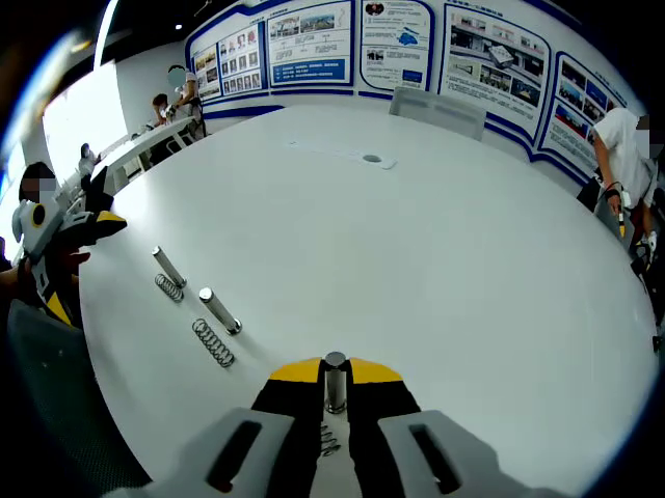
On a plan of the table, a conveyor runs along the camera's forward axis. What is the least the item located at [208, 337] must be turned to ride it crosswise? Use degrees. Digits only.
37

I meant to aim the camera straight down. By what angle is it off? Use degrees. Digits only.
44

